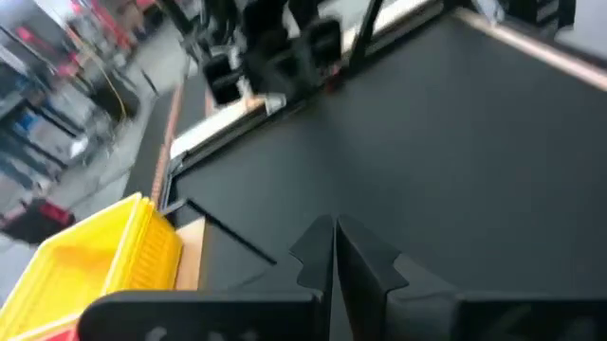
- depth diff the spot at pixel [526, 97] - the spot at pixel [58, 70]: -332 cm.
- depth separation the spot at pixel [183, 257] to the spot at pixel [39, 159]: 346 cm.
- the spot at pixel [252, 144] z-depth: 67 cm.
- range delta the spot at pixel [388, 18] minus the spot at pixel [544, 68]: 26 cm.
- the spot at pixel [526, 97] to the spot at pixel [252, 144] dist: 49 cm.
